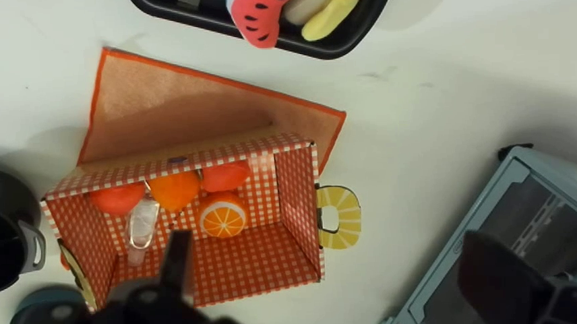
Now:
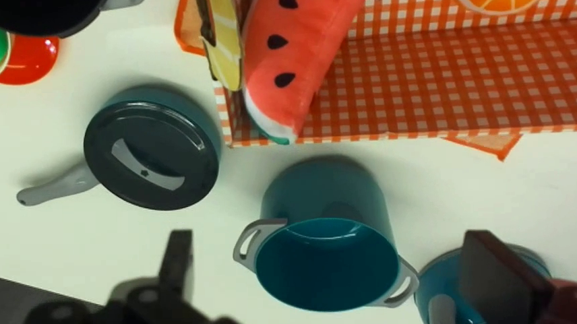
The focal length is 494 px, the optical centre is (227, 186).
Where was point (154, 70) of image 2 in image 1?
[50, 278]
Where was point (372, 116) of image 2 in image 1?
hidden
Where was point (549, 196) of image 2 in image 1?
[302, 304]
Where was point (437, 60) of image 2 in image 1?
[206, 258]
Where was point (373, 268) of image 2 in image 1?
out of view
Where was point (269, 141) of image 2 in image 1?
hidden
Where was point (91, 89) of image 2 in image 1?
[10, 295]
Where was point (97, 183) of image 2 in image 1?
out of view
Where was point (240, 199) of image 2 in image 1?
out of view
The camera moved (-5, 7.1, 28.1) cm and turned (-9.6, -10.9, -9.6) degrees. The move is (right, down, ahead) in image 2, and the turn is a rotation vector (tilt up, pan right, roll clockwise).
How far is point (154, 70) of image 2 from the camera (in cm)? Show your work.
Same point in image 1: (50, 278)
Lens distortion: small
With the camera's turn undone = (50, 278) rotated by (9.6, 10.9, 9.6) degrees = (146, 171)
Parallax in y = 171 − 70 = 101 px
Pixels from centre = 171 − 186 = -15 px
Depth = (focal length × move down − pixels from centre × move ahead) ÷ parallax = (494 × 7.1 − (-15) × 28.1) ÷ 101 = (3507.4 − (-421.5)) ÷ 101 = 3928.9 ÷ 101 = 38.9 cm
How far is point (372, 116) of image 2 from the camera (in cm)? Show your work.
Same point in image 1: hidden, so can't triangulate
Depth ≈ 29.1 cm
